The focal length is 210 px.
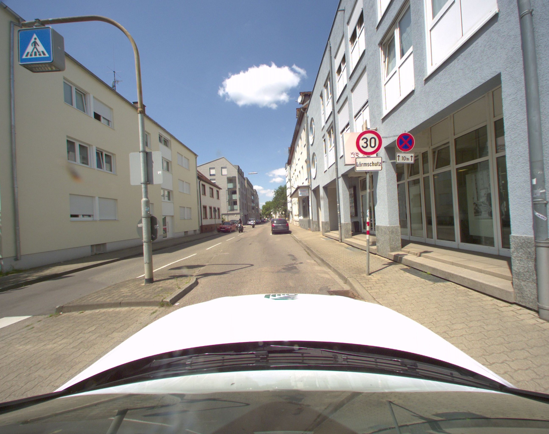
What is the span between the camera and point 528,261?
2676 mm

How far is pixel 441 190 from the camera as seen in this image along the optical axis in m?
10.6

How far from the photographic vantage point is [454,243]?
226 inches

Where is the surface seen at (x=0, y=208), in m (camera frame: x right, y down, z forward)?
(-9.96, -0.25, 7.36)

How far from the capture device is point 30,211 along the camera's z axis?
26.8 ft

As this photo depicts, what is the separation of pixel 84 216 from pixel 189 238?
9.42 meters

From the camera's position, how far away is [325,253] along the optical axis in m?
7.80

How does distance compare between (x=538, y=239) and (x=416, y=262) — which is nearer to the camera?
(x=538, y=239)

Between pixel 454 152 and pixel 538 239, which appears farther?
pixel 454 152

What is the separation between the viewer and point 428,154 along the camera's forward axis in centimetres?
649

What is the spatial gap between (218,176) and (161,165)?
50.0 meters

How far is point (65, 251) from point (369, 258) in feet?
42.8

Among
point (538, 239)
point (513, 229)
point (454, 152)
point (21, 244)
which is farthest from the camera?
point (21, 244)

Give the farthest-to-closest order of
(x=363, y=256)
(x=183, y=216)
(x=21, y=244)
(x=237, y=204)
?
(x=237, y=204), (x=183, y=216), (x=21, y=244), (x=363, y=256)

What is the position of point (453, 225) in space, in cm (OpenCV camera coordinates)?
(489, 26, 573)

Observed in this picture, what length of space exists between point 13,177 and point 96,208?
11.9 feet

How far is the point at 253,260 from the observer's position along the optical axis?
7.56m

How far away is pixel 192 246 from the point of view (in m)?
13.5

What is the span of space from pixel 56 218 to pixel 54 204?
1.97ft

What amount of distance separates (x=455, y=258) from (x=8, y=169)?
1446 centimetres

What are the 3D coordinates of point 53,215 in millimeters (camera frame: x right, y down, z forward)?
(-9860, -19, 9015)

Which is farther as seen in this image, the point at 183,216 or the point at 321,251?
the point at 183,216

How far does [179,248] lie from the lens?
12823mm
